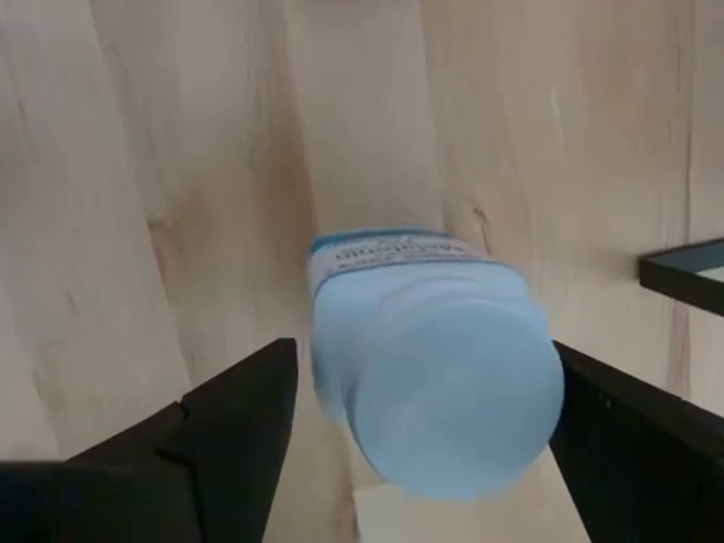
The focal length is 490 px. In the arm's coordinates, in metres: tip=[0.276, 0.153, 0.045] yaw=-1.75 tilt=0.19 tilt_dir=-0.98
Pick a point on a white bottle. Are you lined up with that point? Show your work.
White bottle: pixel (440, 368)
Spot straight below the gripper: (420, 356)
Offset right in the picture ≈ -0.002 m
Offset up in the picture ≈ 0.007 m (measured in the arm's xy plane; from this camera angle, the point appears below the landing spot)
Picture right, in the arm's axes = (cos(yaw), sin(yaw)) = (cos(-1.75), sin(-1.75)) = (-0.178, -0.984)
Picture up, in the arm's axes = (-sin(yaw), cos(yaw)) = (0.984, -0.178)
Move = offset right × picture right + offset up × picture up = -0.002 × (-0.178, -0.984) + 0.007 × (0.984, -0.178) = (0.007, 0.001) m
Target = tip + move = (0.276, 0.153) + (0.007, 0.001) = (0.283, 0.154) m
Length of the move = √(0.007² + 0.001²) = 0.007 m
Lined up (within 0.02 m)? 0.007 < 0.02, so yes
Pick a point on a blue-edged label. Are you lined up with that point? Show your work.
Blue-edged label: pixel (344, 253)
Spot straight below the gripper: (420, 356)
Offset right in the picture ≈ -0.015 m
Offset up in the picture ≈ 0.019 m
Picture right, in the arm's axes = (cos(yaw), sin(yaw)) = (cos(-1.75), sin(-1.75)) = (-0.178, -0.984)
Picture up, in the arm's axes = (-sin(yaw), cos(yaw)) = (0.984, -0.178)
Move = offset right × picture right + offset up × picture up = -0.015 × (-0.178, -0.984) + 0.019 × (0.984, -0.178) = (0.021, 0.011) m
Target = tip + move = (0.276, 0.153) + (0.021, 0.011) = (0.297, 0.164) m
Length of the move = √(0.021² + 0.011²) = 0.024 m
Lined up (within 0.02 m)? 0.024 ≥ 0.02, so no
